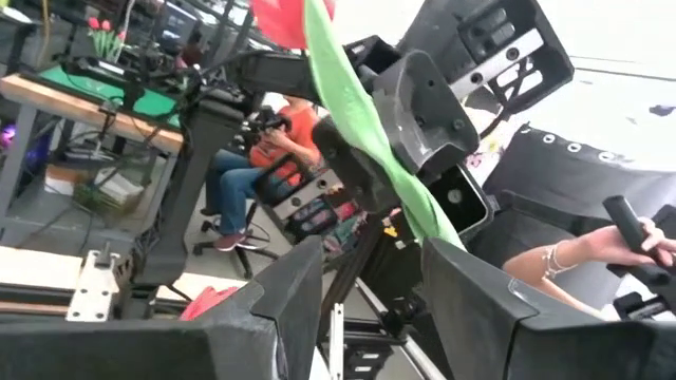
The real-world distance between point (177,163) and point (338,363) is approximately 483 mm.
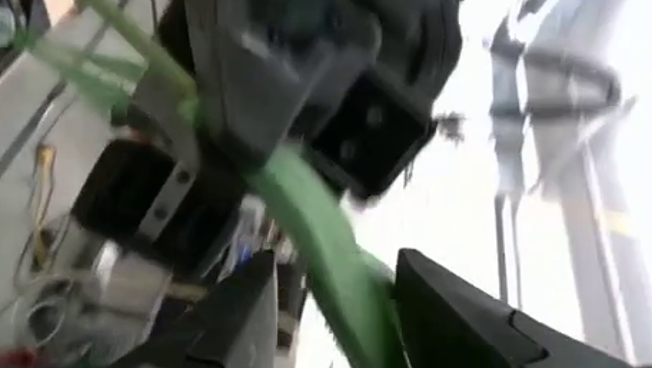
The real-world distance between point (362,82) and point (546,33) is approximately 4127 mm.
